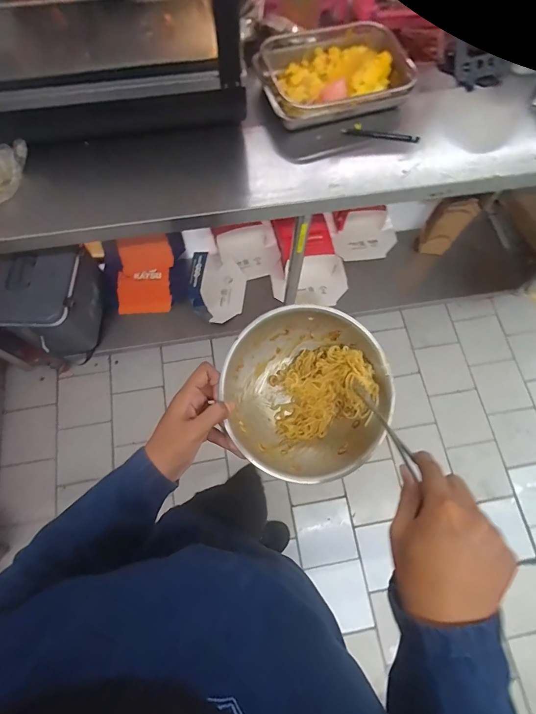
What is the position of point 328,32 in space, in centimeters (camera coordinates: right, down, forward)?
(13.2, -71.7, 80.5)

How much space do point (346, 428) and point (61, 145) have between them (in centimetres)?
76.2

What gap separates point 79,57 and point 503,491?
1.769 meters

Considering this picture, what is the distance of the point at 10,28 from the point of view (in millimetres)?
717

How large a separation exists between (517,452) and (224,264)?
1382 millimetres

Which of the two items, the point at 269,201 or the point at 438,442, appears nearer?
the point at 269,201

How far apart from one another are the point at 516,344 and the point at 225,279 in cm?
126.8

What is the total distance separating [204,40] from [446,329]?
1.305 meters

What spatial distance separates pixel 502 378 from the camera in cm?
148.9

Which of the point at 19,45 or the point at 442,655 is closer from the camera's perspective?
the point at 442,655

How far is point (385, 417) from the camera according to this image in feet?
1.377

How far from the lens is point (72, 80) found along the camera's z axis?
62.5cm

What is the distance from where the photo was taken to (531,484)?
138.5cm

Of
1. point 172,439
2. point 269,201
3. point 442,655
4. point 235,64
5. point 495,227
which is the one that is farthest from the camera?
point 495,227

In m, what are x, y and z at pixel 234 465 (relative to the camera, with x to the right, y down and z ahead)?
(-0.127, 0.420, 1.406)

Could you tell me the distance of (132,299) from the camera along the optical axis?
4.271 ft

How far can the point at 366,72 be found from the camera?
75.3 centimetres

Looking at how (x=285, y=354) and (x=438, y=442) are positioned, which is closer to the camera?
(x=285, y=354)

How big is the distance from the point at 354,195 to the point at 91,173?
22.73 inches

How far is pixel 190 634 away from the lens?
22.9 cm

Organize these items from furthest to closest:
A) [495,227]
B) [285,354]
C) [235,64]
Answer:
[495,227]
[235,64]
[285,354]

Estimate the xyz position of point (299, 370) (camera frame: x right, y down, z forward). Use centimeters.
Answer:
(4.1, 1.7, 46.9)

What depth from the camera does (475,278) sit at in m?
1.786
